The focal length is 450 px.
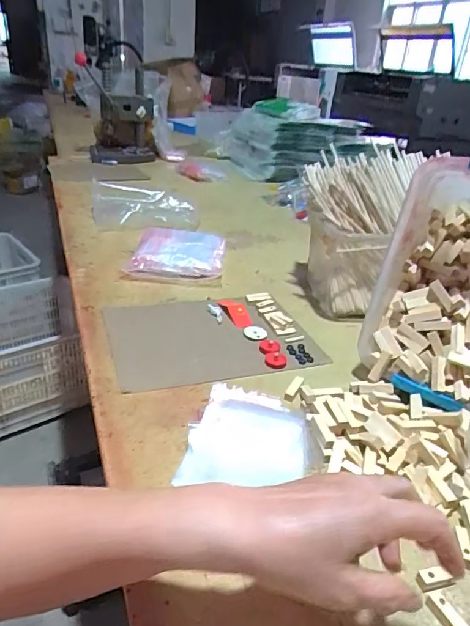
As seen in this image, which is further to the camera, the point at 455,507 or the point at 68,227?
the point at 68,227

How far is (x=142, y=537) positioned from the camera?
0.847 ft

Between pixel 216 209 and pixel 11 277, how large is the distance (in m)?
1.01

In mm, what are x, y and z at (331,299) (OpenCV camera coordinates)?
(165, -23, 772)

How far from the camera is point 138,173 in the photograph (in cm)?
169.4

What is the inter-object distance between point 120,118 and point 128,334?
5.117 ft

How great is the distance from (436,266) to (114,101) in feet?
5.76

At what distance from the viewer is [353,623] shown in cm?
33.0

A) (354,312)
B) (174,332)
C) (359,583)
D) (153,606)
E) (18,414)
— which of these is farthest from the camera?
(18,414)

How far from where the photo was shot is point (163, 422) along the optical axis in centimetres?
50.0

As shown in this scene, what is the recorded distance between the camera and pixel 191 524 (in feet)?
0.85

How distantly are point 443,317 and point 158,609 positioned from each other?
0.43m

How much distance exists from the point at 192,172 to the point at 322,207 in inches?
44.27

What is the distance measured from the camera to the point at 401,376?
21.97 inches

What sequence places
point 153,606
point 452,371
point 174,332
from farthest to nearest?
1. point 174,332
2. point 452,371
3. point 153,606

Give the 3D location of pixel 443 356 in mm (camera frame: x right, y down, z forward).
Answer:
(246, 51, 535)

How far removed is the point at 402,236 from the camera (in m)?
0.55

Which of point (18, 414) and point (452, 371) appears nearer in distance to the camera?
point (452, 371)

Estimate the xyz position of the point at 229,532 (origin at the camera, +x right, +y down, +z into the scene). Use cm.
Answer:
(-0.3, 12.6, 25.9)

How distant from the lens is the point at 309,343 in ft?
2.21

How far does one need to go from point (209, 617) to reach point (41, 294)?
5.855 ft

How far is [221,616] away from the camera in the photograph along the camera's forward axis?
32.6 cm

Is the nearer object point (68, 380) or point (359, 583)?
point (359, 583)
